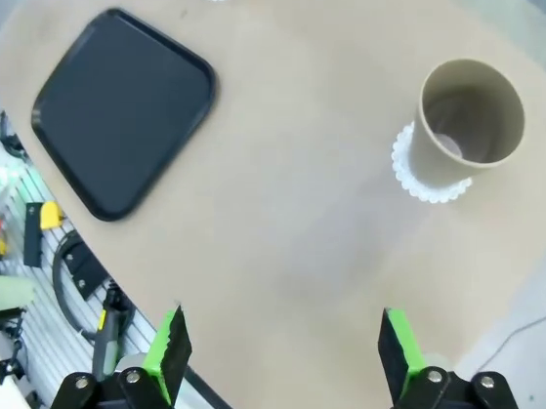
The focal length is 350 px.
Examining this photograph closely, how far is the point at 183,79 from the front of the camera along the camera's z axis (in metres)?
0.459

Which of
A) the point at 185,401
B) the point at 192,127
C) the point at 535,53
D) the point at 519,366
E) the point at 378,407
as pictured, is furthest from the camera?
the point at 535,53

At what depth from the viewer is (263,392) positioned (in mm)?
386

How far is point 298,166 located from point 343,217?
3.08 inches

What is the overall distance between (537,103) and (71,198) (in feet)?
2.193

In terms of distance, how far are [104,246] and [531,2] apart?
1923 millimetres

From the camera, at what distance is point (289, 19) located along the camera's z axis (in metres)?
0.434

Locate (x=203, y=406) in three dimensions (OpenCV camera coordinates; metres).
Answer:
(-0.123, 0.351, 0.542)

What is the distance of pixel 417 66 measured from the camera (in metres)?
0.386

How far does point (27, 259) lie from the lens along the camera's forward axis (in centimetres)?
67.4

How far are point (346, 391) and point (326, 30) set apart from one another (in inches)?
17.52

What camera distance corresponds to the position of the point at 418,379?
0.087m

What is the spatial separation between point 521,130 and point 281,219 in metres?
0.269

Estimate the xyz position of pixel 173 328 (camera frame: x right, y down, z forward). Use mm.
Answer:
(-37, 45, 121)

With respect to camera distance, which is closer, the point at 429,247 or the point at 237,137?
the point at 429,247

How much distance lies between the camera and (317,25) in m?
0.423

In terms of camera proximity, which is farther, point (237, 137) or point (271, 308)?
point (237, 137)

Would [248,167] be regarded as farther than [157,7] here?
No

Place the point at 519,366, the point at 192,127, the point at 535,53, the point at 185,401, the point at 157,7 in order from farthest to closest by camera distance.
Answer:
the point at 535,53 > the point at 519,366 > the point at 185,401 > the point at 157,7 > the point at 192,127

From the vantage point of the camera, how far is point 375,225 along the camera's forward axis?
37.9 centimetres

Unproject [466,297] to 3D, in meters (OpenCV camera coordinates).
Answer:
(0.215, 0.101, 0.344)

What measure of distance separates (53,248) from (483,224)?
0.798 meters

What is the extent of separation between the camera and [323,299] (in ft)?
1.258
